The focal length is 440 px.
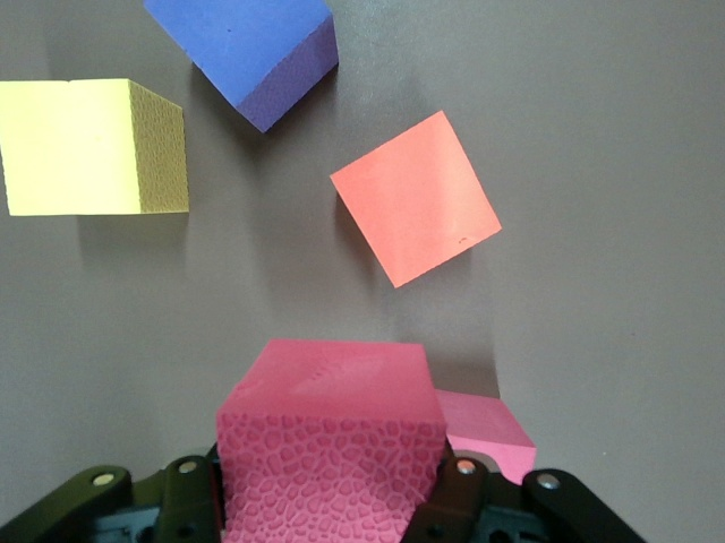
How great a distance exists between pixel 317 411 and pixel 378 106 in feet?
0.645

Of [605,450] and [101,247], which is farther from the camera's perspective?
[605,450]

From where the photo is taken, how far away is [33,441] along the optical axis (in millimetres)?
285

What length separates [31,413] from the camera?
0.927ft

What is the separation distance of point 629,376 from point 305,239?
0.225 m

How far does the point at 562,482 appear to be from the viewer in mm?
105

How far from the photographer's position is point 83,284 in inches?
10.62

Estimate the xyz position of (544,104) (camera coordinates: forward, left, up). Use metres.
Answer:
(0.256, -0.105, 0.101)

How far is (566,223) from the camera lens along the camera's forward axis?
0.267 m

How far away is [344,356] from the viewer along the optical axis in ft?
0.491

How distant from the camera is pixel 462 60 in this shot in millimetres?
252

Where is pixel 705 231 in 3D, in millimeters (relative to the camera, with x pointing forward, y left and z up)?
(268, -209, 28)

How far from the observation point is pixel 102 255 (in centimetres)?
26.7

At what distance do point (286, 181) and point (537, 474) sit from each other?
206mm

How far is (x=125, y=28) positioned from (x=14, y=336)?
20.0 centimetres

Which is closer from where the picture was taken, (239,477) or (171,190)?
(239,477)

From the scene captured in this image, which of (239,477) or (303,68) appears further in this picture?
(303,68)

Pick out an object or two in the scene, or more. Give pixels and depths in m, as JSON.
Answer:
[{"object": "yellow block", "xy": [92, 148], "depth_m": 0.199}, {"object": "orange block", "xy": [416, 216], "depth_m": 0.206}, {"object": "blue-purple block", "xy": [244, 51], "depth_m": 0.194}, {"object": "red block", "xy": [330, 434], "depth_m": 0.111}]
